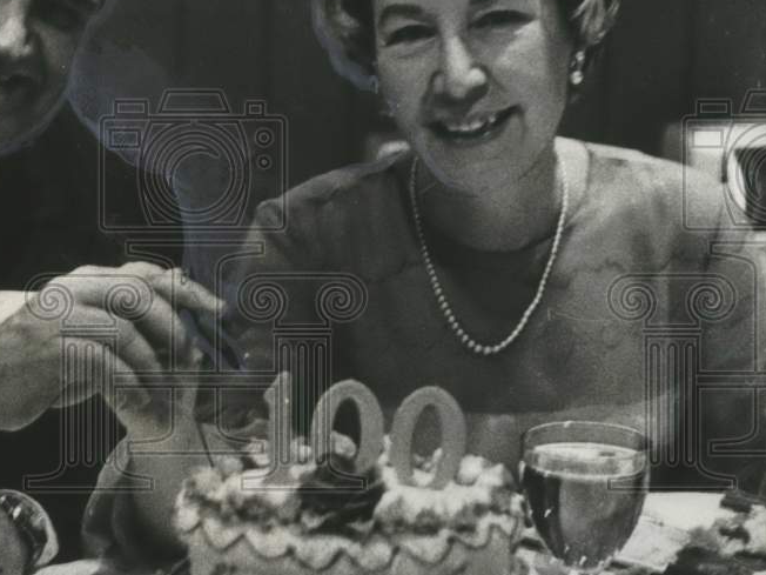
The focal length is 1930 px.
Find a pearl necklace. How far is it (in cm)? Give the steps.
Location: (439, 289)
Edge pixels: (463, 343), (559, 160)
Span in the image = √((559 − 463)² + (343 − 160)²) = 207 px
True span ≈ 14.4 cm
Depth = focal length × true span ÷ span in the image = 1930 × 14.4 ÷ 207 = 134.3 cm
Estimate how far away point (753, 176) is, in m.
1.354
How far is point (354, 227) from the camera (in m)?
1.337
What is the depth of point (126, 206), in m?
1.321
